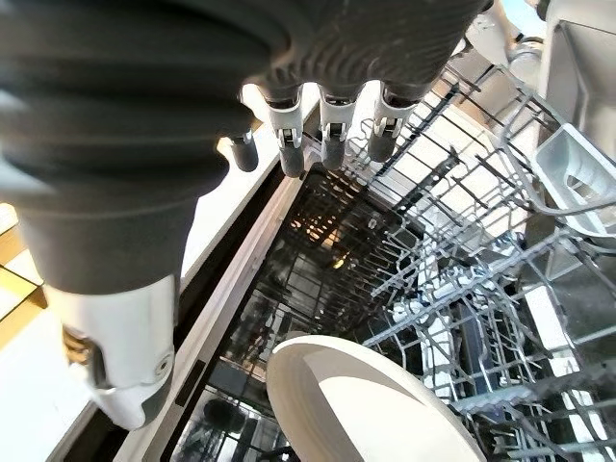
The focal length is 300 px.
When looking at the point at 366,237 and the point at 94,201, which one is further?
the point at 366,237

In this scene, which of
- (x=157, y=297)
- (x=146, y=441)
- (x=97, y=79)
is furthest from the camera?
(x=146, y=441)

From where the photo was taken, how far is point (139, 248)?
6.1cm

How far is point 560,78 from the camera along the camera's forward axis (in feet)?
1.430

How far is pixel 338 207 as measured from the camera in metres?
0.621

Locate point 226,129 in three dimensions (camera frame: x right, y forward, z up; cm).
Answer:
(-1.4, 6.2, 2.4)

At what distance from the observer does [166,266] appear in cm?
6.8

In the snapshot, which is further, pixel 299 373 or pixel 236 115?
pixel 299 373

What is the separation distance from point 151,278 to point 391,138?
0.460 feet

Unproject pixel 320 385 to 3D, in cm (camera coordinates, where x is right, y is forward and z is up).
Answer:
(2.6, 28.9, -13.3)

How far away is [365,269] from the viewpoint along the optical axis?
22.99 inches

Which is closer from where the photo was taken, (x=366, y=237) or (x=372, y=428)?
(x=372, y=428)

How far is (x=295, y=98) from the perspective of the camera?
0.136m

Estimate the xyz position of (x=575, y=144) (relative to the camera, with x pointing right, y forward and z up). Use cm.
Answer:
(29.1, 31.3, 10.4)

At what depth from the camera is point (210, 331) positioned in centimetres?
28.3

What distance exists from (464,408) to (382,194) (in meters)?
0.459

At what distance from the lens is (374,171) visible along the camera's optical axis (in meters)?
0.615

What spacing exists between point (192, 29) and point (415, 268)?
0.484 m

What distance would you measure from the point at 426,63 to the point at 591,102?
542 millimetres

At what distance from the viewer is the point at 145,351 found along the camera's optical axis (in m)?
0.077

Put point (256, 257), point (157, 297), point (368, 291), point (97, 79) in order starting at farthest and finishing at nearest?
point (368, 291) > point (256, 257) > point (157, 297) > point (97, 79)

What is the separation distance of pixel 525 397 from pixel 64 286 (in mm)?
270

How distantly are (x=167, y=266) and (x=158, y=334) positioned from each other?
0.021m
